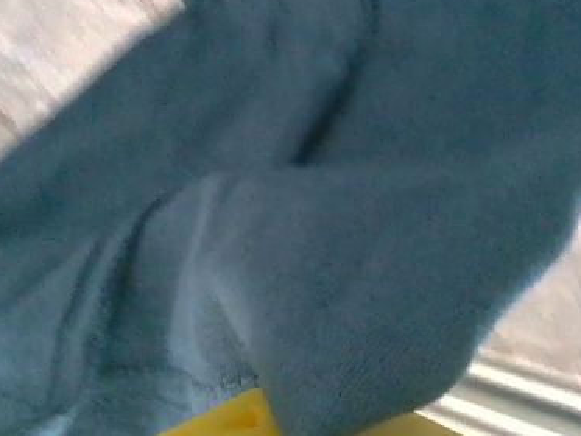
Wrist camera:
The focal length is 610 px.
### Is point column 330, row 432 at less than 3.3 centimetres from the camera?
No

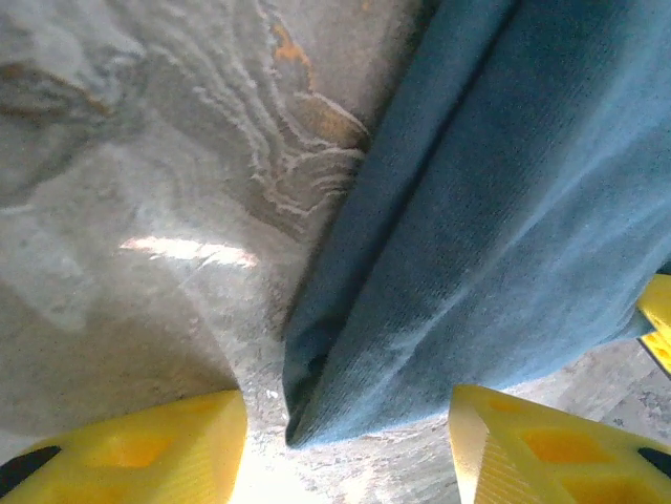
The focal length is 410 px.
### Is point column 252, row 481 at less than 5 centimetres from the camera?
No

